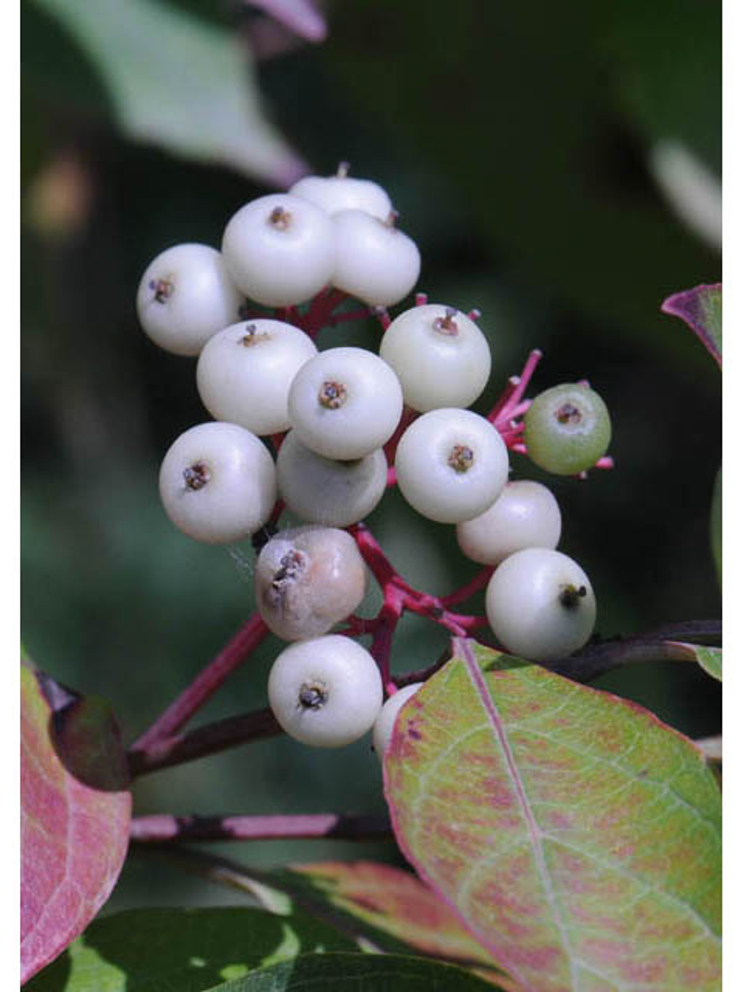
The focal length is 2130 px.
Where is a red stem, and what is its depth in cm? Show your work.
Position in the image: (258, 828)
Opposite edges: (130, 828), (388, 825)
Size in pixels = sqrt((388 - 130)^2 + (828 - 825)^2) = 258 px
Physical size: about 1.8 cm
Distance from the camera = focal length * physical size / size in pixels = 2130 * 1.8 / 258 = 14.9 cm
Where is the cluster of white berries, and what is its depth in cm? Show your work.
Position in the image: (351, 444)
Opposite edges: (244, 206), (416, 685)
Size in pixels = sqrt((416 - 244)^2 + (685 - 206)^2) = 509 px
Physical size: about 3.2 cm
Distance from the camera = focal length * physical size / size in pixels = 2130 * 3.2 / 509 = 13.4 cm
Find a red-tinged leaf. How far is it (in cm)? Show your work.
Position in the image: (561, 826)
Opposite edges: (419, 690), (719, 978)
Size in pixels = sqrt((719 - 419)^2 + (978 - 690)^2) = 416 px
Physical size: about 2.4 cm
Distance from the camera = focal length * physical size / size in pixels = 2130 * 2.4 / 416 = 12.3 cm
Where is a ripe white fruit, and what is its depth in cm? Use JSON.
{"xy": [217, 482], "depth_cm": 13.1}
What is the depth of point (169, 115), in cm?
21.9
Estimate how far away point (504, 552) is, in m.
0.137
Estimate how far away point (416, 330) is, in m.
0.134
